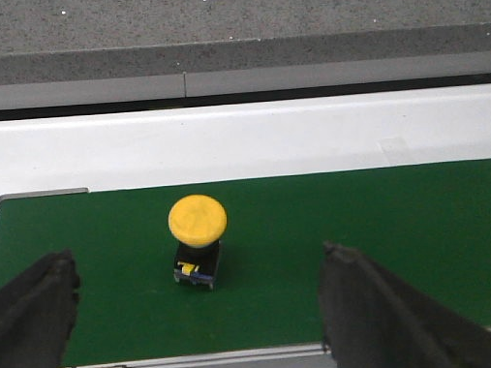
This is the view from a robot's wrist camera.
the yellow button span across - 37 mm.
estimated depth of the yellow button - 307 mm.
